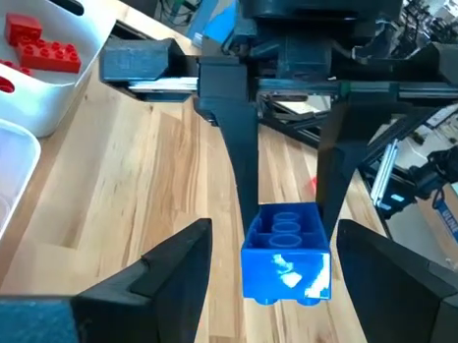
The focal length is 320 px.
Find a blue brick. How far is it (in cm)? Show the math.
Location: (270, 273)
Edge pixels: (241, 254), (329, 254)
Span in pixels = 329 - 241 = 88 px
True span ~ 3.3 cm
Distance from the camera = focal length * true span / span in pixels = 320 * 3.3 / 88 = 12.0 cm
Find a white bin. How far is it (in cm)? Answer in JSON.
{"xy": [31, 107], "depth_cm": 29.9}
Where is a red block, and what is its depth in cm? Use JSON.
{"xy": [24, 26], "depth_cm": 37.4}
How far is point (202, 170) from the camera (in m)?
0.45
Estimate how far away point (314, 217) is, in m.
0.15
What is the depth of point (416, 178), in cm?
87.9
